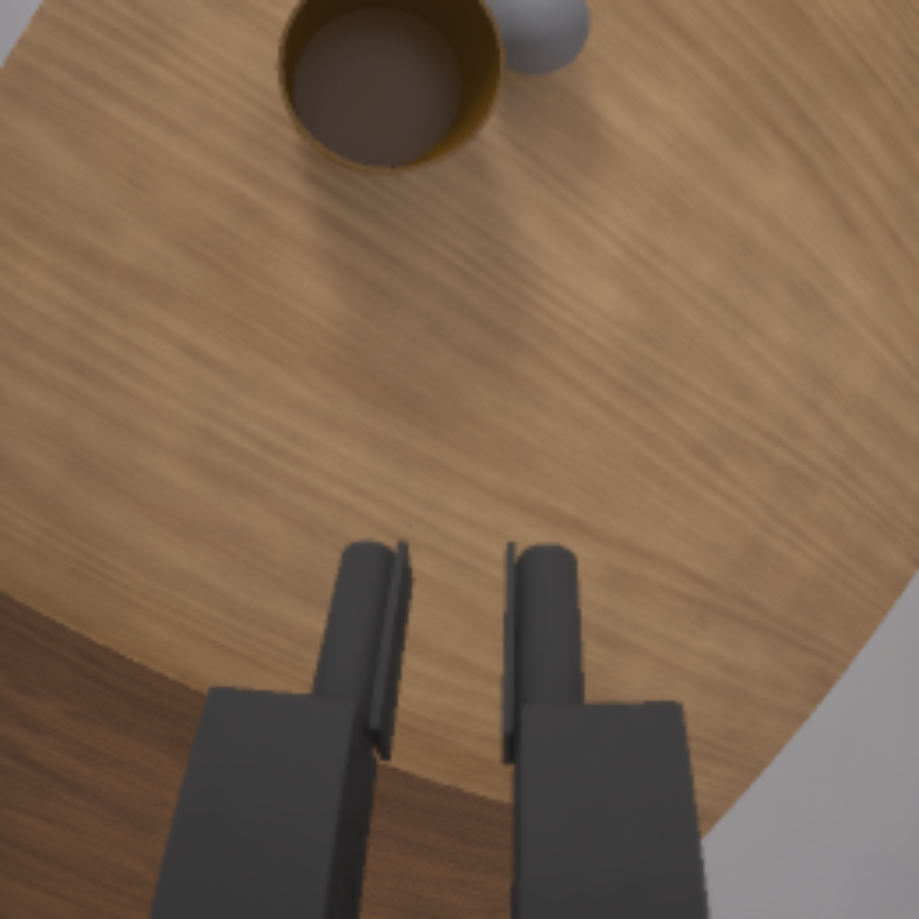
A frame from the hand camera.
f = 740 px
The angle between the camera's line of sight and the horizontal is 67°.
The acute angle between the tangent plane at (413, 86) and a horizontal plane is 0°.
